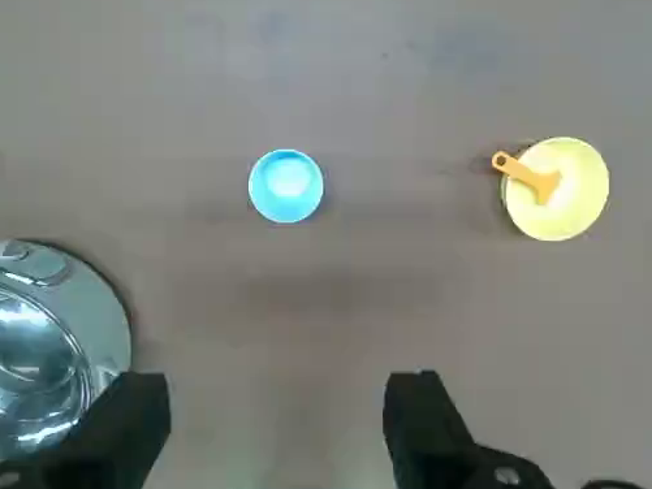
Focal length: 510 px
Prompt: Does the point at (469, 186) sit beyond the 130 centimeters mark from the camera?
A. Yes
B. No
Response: B

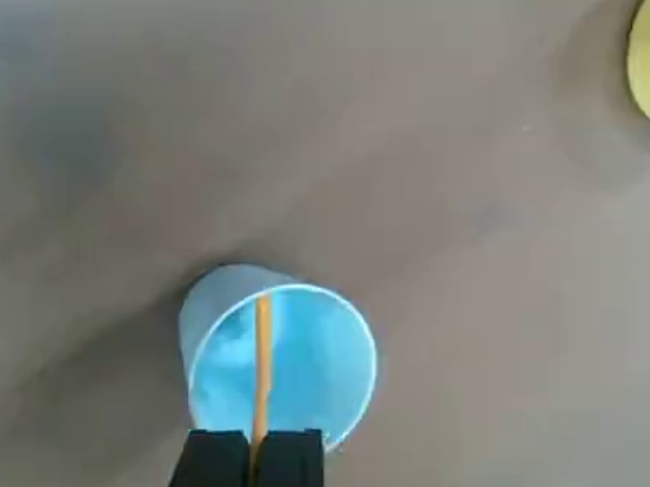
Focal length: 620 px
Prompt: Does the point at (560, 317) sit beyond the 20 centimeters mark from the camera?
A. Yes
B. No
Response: A

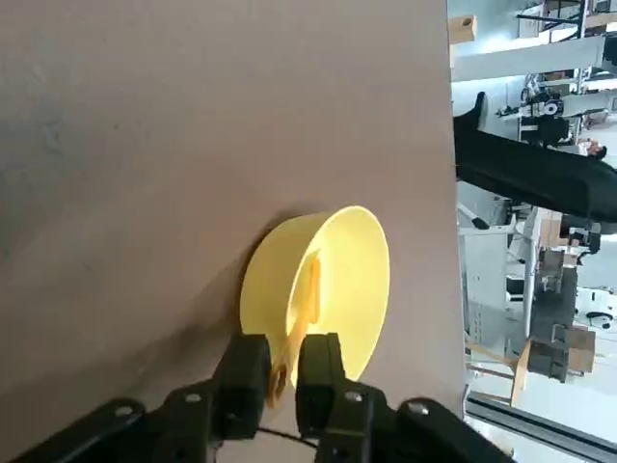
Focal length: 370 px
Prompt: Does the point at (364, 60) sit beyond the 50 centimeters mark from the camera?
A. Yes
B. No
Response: B

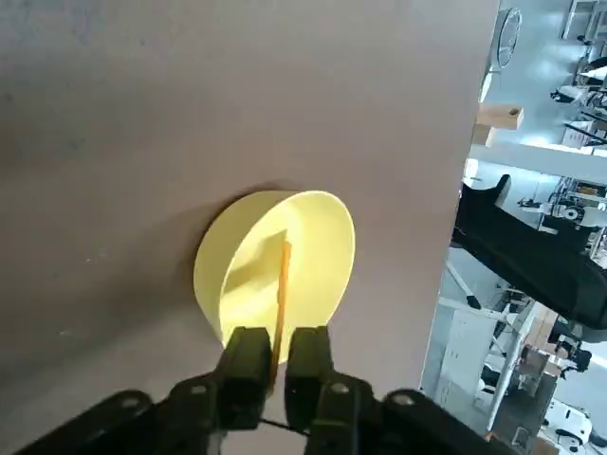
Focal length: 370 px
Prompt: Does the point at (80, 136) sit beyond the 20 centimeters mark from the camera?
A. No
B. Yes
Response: A

